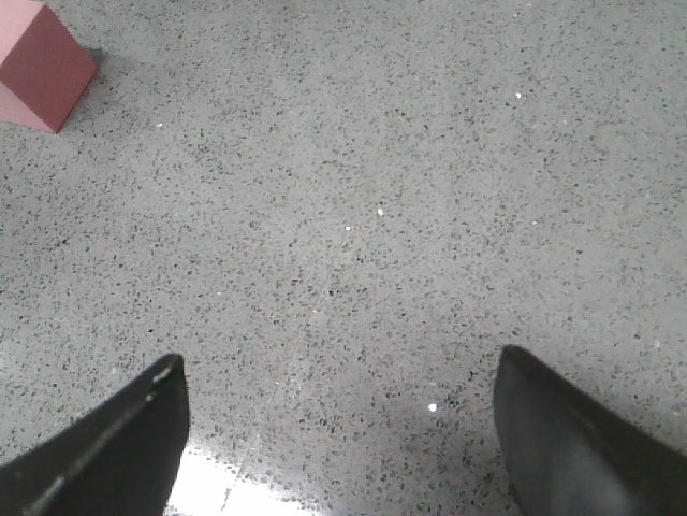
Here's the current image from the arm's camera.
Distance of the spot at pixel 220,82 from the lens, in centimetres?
36.4
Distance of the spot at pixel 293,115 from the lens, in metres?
0.342
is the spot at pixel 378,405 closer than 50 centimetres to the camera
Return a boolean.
True
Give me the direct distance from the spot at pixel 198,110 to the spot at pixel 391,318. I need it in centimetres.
19.4
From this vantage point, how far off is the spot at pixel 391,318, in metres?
0.278
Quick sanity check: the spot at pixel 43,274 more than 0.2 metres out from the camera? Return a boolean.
True
